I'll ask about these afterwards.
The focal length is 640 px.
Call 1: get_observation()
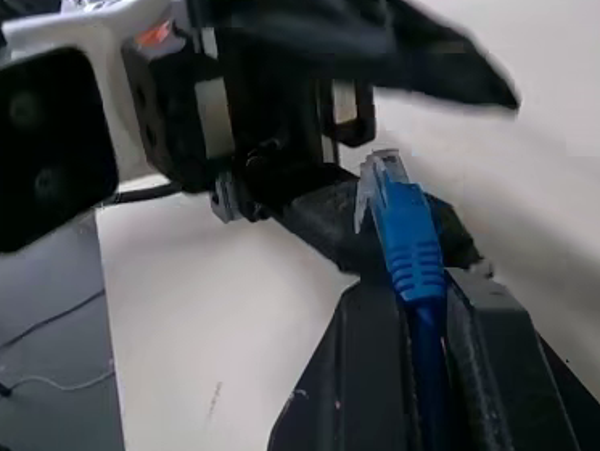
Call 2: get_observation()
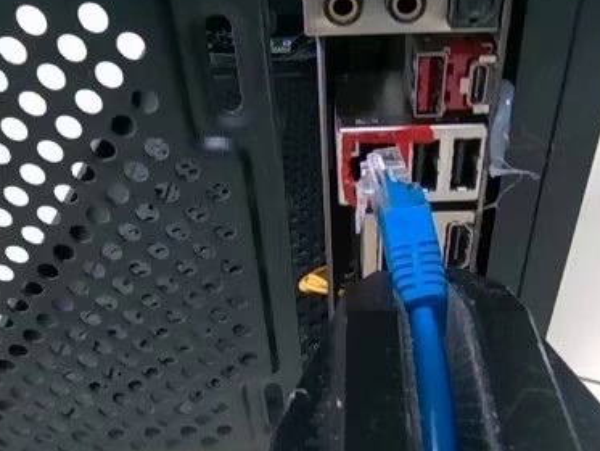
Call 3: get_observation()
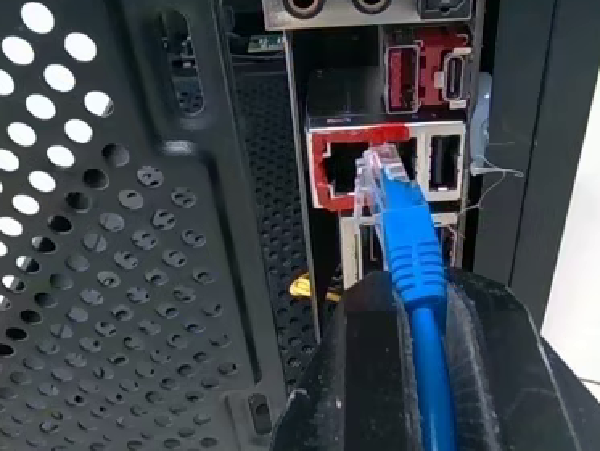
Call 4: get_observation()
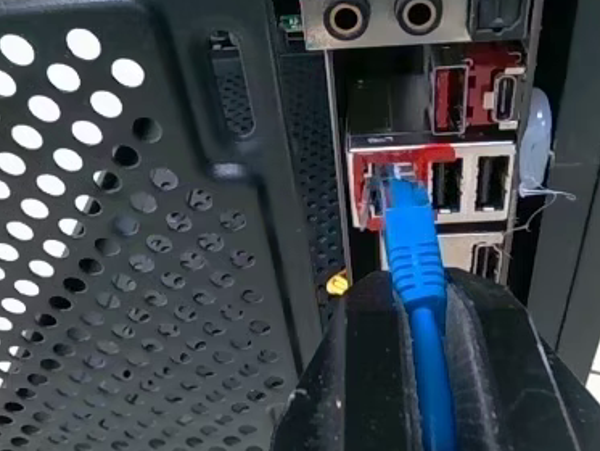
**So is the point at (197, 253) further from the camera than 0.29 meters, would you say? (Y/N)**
N

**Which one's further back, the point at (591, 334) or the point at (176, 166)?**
point at (591, 334)

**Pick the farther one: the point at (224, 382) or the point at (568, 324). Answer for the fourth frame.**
point at (224, 382)

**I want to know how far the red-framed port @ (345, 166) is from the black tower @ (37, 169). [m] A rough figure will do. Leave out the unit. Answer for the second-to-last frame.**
0.06

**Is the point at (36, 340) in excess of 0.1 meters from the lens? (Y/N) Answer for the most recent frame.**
Y

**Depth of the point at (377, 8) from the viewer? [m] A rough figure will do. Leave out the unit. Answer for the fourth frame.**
0.10

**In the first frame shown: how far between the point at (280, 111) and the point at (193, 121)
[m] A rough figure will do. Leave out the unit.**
0.02

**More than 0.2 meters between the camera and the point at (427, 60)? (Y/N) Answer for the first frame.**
N

